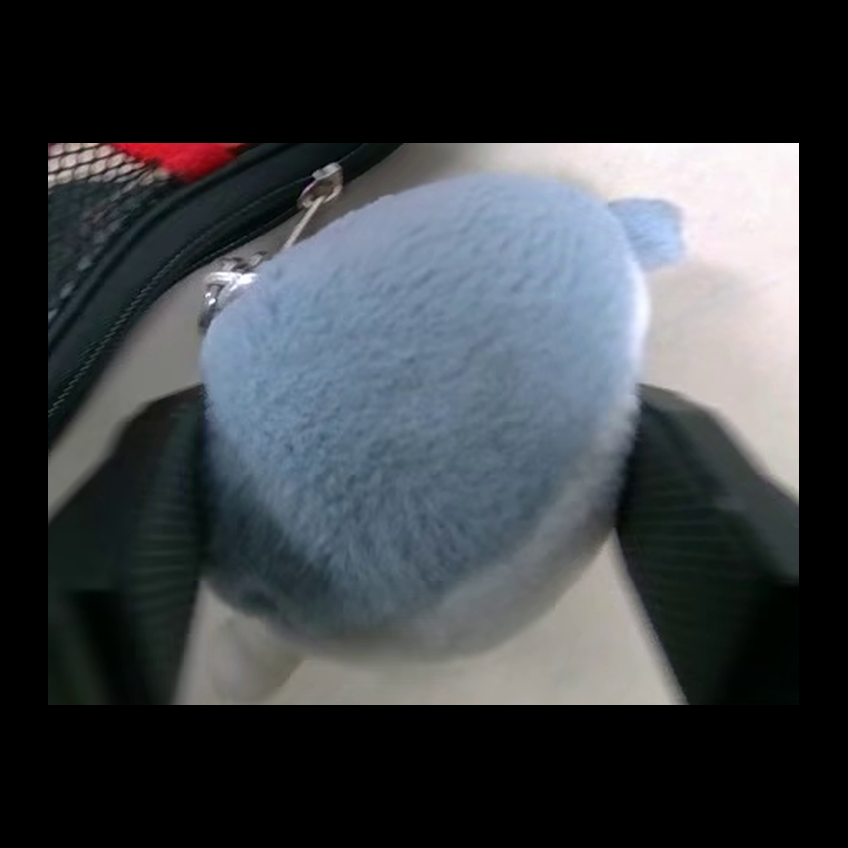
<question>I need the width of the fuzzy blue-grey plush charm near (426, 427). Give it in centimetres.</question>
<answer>5.3</answer>
